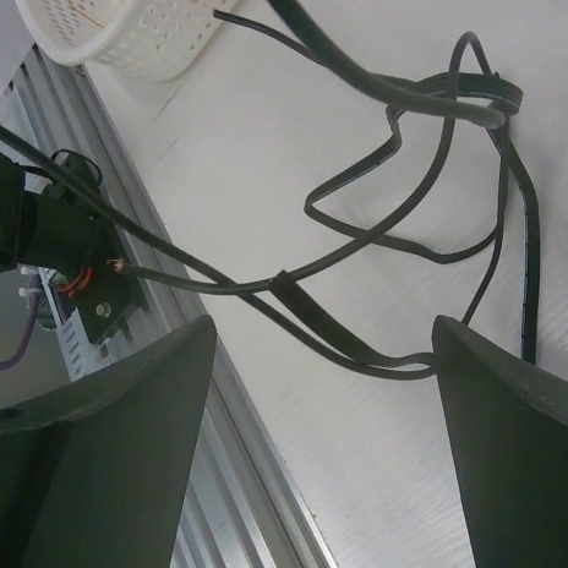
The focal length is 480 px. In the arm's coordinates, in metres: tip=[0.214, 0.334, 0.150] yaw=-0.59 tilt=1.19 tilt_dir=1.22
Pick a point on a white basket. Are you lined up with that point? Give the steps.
White basket: pixel (147, 28)
Going straight down, the gripper lands at: (448, 362)
Gap right in the picture ≈ -0.192 m
Gap up in the picture ≈ 0.252 m
Picture right, in the arm's axes = (cos(yaw), sin(yaw)) = (cos(-0.59), sin(-0.59)) = (0.831, -0.556)
Picture up, in the arm's axes = (-sin(yaw), cos(yaw)) = (0.556, 0.831)
Move = gap right × picture right + gap up × picture up = -0.192 × (0.831, -0.556) + 0.252 × (0.556, 0.831) = (-0.019, 0.316) m
Goal = tip + move = (0.214, 0.334) + (-0.019, 0.316) = (0.195, 0.650) m
Distance to move = √((-0.019)² + 0.316²) = 0.317 m
Lined up (within 0.02 m)? 0.317 ≥ 0.02, so no
